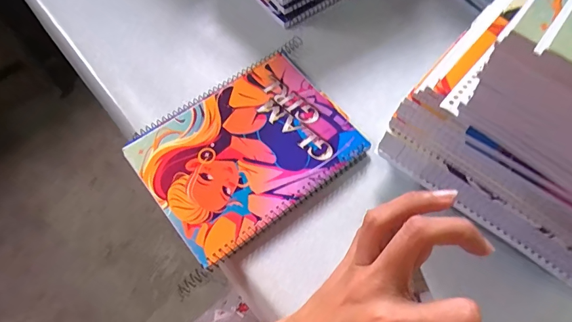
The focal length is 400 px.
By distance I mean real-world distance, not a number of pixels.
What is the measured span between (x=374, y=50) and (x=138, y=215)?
0.903 metres

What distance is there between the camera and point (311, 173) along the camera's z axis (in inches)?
15.27

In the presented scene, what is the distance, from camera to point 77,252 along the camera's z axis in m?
1.149

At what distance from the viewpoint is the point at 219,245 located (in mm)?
355

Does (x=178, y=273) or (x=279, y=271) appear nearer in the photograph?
(x=279, y=271)

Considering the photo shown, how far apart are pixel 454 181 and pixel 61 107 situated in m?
1.313

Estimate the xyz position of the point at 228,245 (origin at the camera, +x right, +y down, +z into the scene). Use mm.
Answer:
(-51, 74, 357)

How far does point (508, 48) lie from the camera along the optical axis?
0.226 meters

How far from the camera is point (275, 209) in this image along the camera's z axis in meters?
0.372

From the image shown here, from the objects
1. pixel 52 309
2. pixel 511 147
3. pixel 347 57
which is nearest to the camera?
pixel 511 147

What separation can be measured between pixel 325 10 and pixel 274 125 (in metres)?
0.178

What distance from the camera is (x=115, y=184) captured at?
3.850 ft

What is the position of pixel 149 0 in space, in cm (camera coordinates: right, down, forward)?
(-16.9, -19.9, 50.4)

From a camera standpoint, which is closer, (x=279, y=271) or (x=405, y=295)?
(x=405, y=295)

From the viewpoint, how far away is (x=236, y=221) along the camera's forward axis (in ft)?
1.203

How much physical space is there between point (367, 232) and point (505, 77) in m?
0.123

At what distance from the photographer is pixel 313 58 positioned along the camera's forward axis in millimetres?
461

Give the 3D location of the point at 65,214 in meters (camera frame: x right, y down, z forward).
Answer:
(-0.635, 0.154, 1.168)

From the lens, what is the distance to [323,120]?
1.360 ft

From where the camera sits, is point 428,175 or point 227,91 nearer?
point 428,175

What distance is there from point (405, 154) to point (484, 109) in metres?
0.103

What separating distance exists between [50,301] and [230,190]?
1.005m

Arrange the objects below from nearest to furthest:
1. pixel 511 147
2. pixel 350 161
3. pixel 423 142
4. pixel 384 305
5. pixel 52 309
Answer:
1. pixel 384 305
2. pixel 511 147
3. pixel 423 142
4. pixel 350 161
5. pixel 52 309
